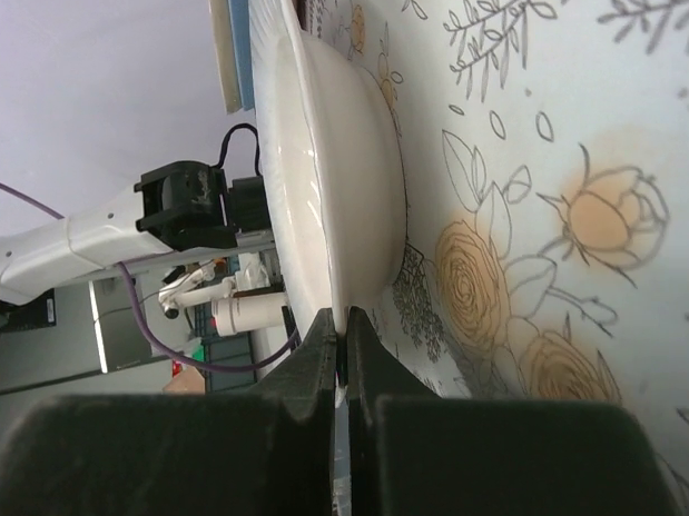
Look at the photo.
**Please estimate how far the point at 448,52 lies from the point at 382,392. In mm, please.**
Around 85 mm.

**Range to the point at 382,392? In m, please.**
Around 0.078 m.

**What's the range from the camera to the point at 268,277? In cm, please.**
Around 109.2 cm.

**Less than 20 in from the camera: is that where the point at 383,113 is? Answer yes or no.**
Yes.

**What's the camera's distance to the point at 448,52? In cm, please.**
Around 11.0 cm.

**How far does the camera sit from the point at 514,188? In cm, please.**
Around 9.3 cm.

